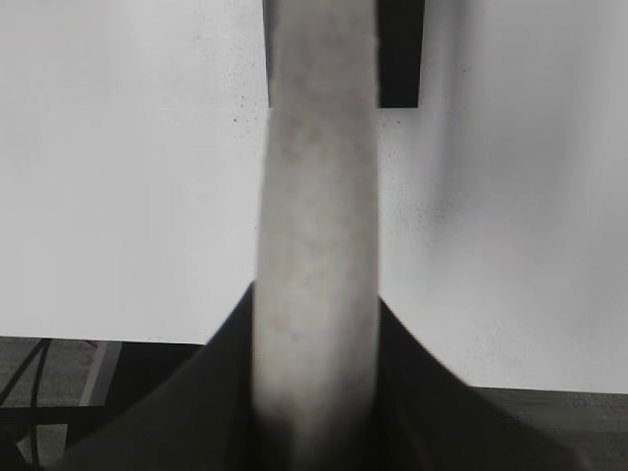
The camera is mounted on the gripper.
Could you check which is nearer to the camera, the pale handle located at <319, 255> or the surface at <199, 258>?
pale handle located at <319, 255>
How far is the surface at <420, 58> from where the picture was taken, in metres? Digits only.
0.236
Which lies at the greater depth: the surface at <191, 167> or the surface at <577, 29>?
surface at <191, 167>
